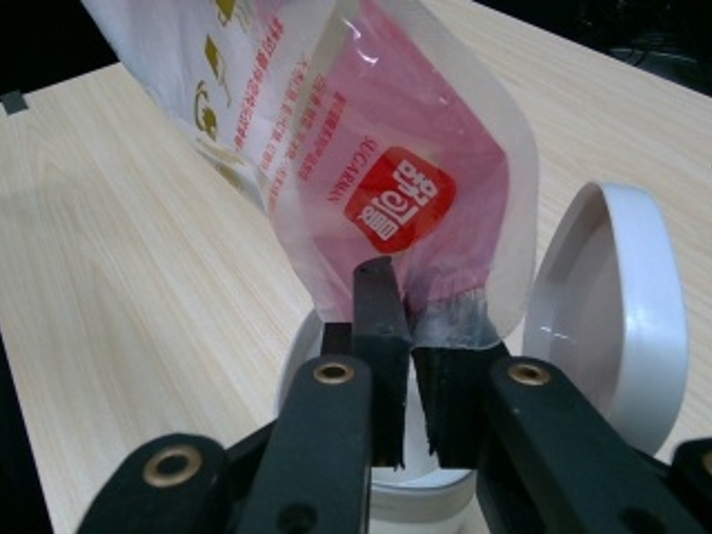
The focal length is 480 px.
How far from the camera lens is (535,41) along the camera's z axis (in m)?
0.532

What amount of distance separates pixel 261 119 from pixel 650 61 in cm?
197.1

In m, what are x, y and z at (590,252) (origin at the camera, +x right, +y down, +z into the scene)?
(0.071, -0.004, 0.145)

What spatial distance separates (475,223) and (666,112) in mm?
449

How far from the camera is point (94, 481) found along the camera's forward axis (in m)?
0.255

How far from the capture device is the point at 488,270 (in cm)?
8.8

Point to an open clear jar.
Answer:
(308,343)

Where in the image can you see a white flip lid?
(612, 301)

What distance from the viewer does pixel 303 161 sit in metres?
0.118

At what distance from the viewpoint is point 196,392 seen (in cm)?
28.5

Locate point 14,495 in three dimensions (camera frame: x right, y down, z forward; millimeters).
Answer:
(-242, 162, 342)

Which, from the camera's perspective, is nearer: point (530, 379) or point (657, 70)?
point (530, 379)

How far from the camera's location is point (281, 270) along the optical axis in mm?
341

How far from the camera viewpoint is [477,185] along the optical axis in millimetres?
90

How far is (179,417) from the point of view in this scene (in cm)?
27.6

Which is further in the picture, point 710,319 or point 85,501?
point 710,319

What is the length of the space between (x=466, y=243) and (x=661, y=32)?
212.5cm

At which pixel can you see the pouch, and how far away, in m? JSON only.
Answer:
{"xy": [392, 156], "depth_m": 0.097}

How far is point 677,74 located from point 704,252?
163.9cm

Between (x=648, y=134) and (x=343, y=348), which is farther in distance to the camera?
(x=648, y=134)
